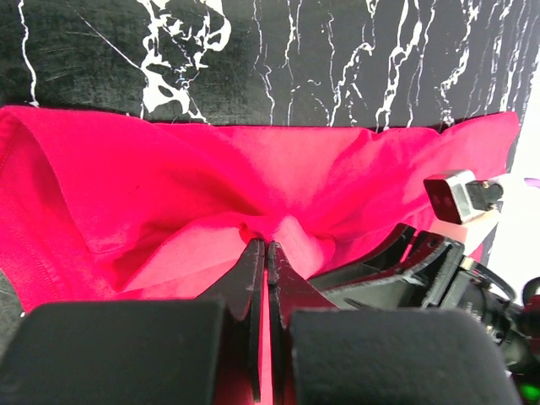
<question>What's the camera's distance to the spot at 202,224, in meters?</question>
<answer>0.200 meters</answer>
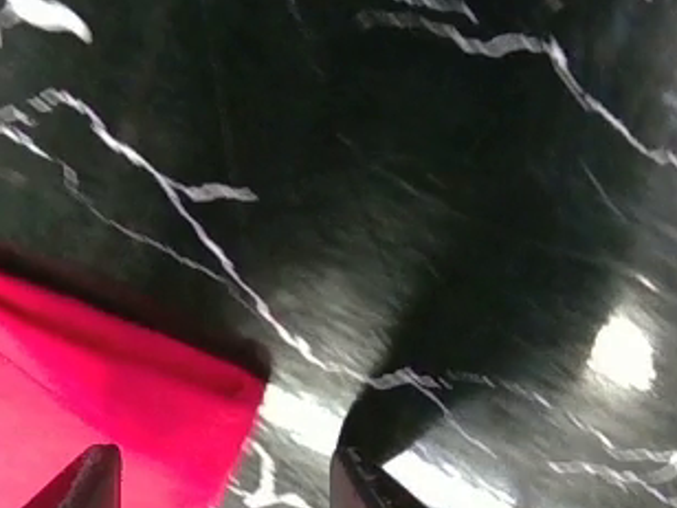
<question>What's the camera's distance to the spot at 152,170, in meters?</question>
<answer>0.126 meters</answer>
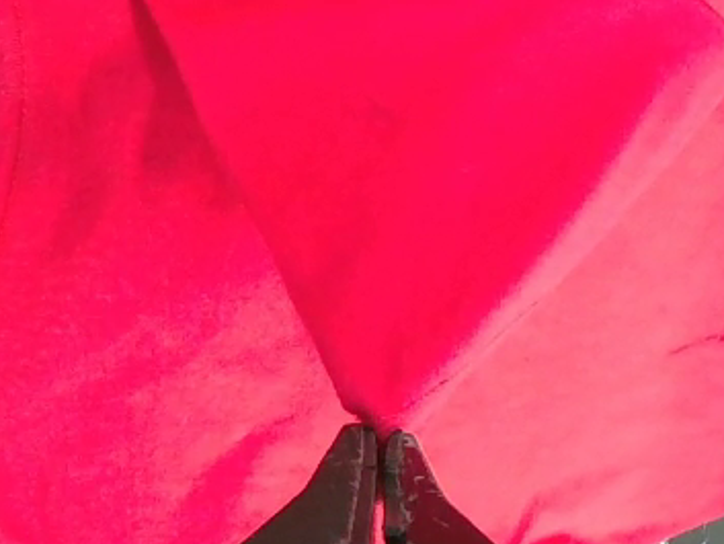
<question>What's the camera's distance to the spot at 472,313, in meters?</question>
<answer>0.144 meters</answer>
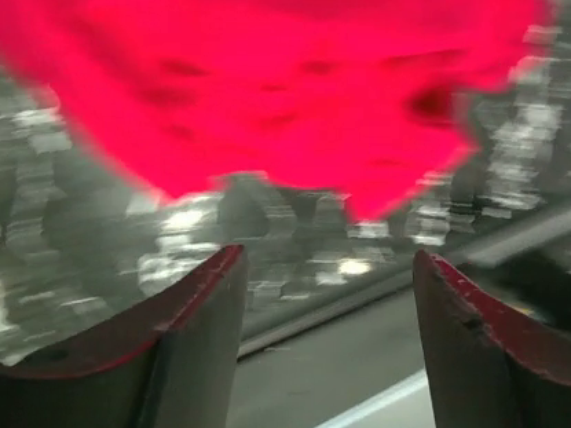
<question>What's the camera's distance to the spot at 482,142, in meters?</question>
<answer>0.469 meters</answer>
